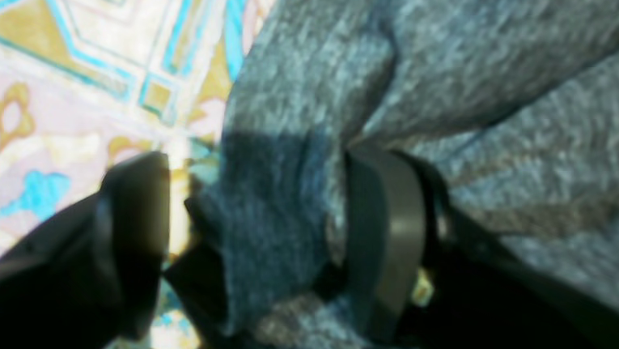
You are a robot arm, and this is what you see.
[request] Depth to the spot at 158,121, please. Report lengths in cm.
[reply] 15.9
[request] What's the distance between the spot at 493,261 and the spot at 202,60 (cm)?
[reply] 12.2
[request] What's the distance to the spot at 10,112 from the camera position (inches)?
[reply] 6.2
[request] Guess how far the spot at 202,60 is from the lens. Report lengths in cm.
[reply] 15.9
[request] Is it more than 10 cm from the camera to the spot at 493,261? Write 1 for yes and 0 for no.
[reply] 0
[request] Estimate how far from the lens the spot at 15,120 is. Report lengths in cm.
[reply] 15.9
